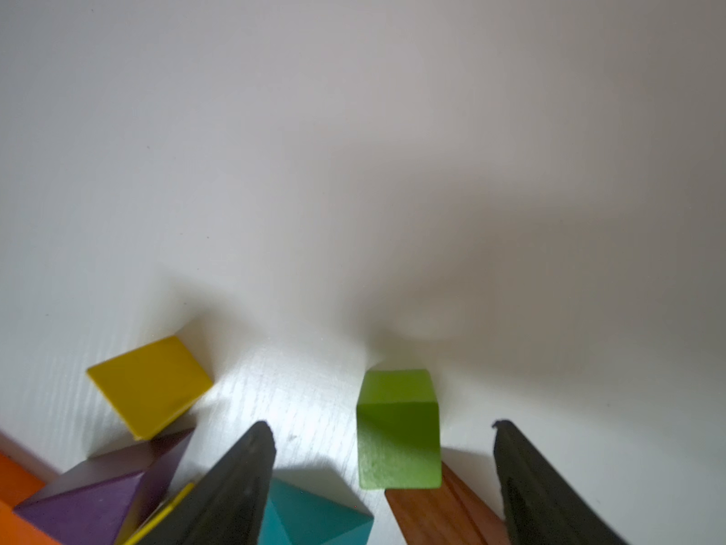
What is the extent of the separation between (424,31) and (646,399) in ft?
0.61

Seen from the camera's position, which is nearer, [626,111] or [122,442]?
[626,111]

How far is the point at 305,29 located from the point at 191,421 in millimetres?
176

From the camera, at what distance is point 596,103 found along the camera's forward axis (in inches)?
5.13

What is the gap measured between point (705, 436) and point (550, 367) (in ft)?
0.25

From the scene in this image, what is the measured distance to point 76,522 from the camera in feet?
0.41

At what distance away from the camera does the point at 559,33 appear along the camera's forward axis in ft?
0.43

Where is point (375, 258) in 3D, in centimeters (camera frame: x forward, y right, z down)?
(13.9, 0.6, -0.6)

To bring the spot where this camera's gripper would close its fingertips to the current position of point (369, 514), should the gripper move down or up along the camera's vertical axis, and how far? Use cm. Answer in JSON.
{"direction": "down", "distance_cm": 5.7}

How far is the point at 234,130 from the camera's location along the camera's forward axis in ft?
0.46

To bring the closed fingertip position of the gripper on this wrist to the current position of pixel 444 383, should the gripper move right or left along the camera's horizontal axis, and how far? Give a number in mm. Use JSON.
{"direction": "right", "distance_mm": 33}

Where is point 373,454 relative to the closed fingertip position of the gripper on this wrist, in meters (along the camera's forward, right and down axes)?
(0.018, -0.001, 0.013)

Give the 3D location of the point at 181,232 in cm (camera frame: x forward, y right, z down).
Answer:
(14.3, -8.2, -1.7)

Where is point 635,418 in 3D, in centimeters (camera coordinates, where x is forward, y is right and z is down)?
(13.5, 12.5, 6.2)

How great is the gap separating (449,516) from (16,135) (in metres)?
0.25

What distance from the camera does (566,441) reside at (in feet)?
0.45

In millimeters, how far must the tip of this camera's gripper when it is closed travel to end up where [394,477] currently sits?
28

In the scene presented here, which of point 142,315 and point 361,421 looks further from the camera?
point 142,315

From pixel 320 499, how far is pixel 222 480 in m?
0.09

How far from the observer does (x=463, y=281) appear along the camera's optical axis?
0.450 feet

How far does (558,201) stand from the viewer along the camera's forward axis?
13.3 cm

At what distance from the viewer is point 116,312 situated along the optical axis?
5.77 inches

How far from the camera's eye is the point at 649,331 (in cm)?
13.2

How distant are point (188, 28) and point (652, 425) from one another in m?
0.27
